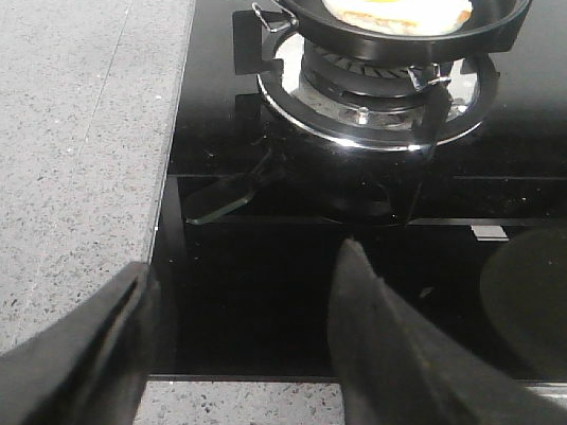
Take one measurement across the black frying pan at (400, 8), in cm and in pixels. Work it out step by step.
True span: about 13.9 cm
Endpoints: (288, 8), (527, 8)
Apparent span = 527 - 288 = 239 px
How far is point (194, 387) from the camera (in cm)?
24.3
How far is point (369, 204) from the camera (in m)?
0.315
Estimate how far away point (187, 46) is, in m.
0.442
